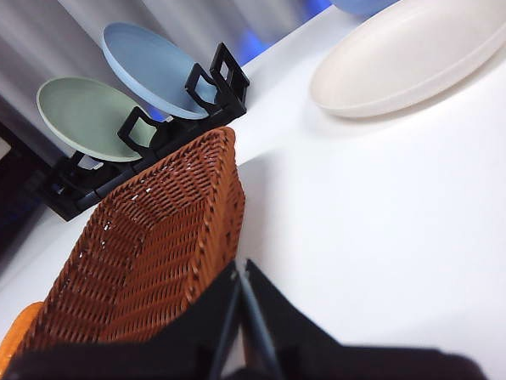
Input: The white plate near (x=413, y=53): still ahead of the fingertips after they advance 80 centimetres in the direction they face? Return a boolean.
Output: False
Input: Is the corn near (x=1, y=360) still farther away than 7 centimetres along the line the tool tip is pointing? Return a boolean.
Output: True
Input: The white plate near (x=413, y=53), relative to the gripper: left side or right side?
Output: Right.
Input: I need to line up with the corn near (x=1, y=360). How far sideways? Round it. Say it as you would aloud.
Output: Twenty-three centimetres left.
